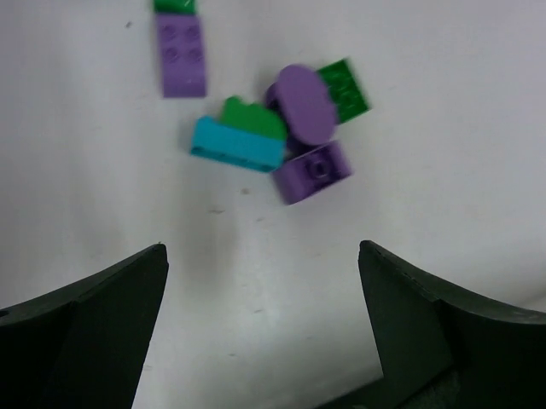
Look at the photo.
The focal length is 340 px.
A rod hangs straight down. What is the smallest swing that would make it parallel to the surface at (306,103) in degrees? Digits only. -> 90
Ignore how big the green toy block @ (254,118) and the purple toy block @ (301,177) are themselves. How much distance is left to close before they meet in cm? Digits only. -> 1.6
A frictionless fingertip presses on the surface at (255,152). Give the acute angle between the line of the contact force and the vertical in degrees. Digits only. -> 3
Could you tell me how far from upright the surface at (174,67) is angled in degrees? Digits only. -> 87
